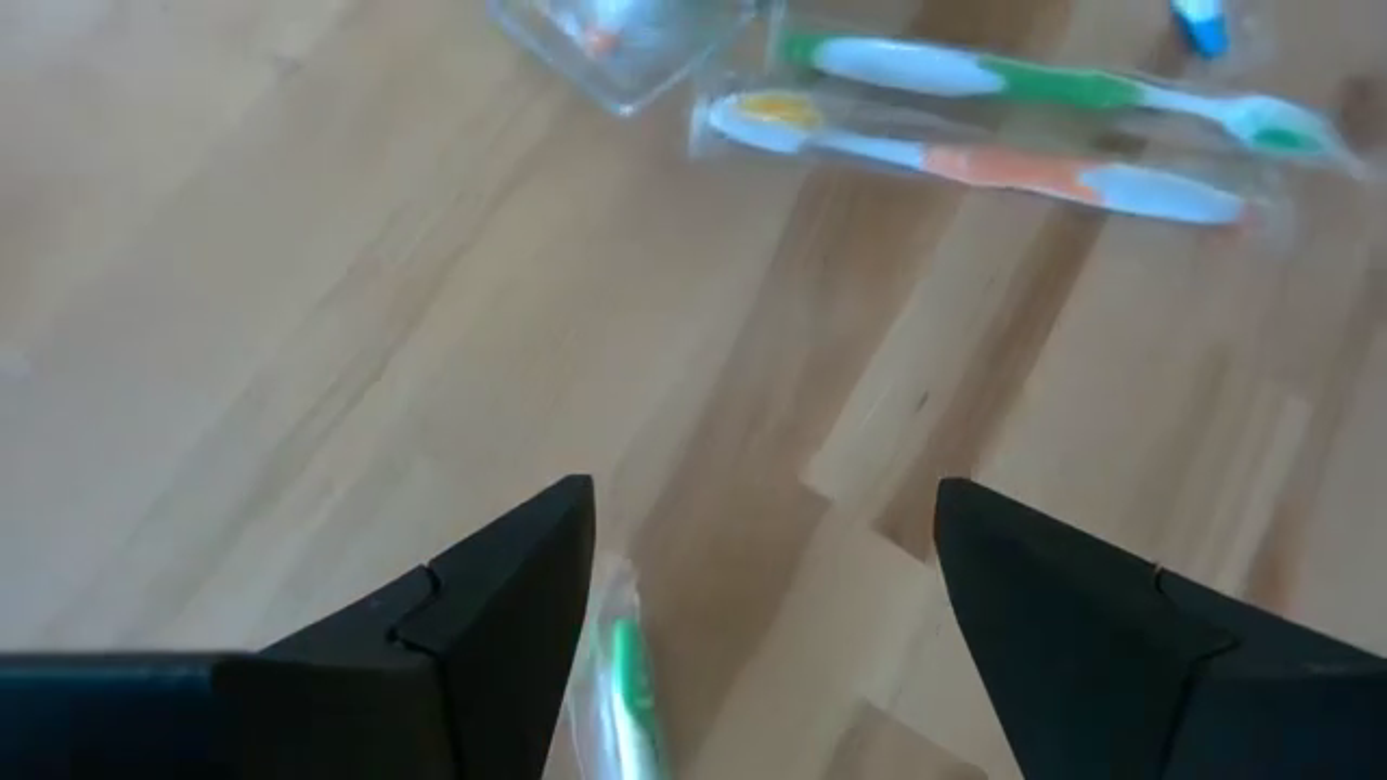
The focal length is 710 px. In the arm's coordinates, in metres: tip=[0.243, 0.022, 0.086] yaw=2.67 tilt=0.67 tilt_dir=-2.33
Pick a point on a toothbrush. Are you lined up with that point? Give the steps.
Toothbrush: pixel (768, 120)
Where the gripper would land if lowered straight down: (670, 554)
Error right in the picture: about 0.025 m
Error up in the picture: about 0.127 m
Picture right, in the arm's axes = (cos(yaw), sin(yaw)) = (cos(2.67), sin(2.67)) = (-0.891, 0.454)
Picture up, in the arm's axes = (-sin(yaw), cos(yaw)) = (-0.454, -0.891)
Move = error right * picture right + error up * picture up = 0.025 * (-0.891, 0.454) + 0.127 * (-0.454, -0.891) = (-0.080, -0.102) m
New position = tip + move = (0.243, 0.022) + (-0.080, -0.102) = (0.163, -0.080) m
Distance to move = sqrt((-0.080)^2 + (-0.102)^2) = 0.130 m
Lined up (within 0.02 m)? 0.130 >= 0.02, so no
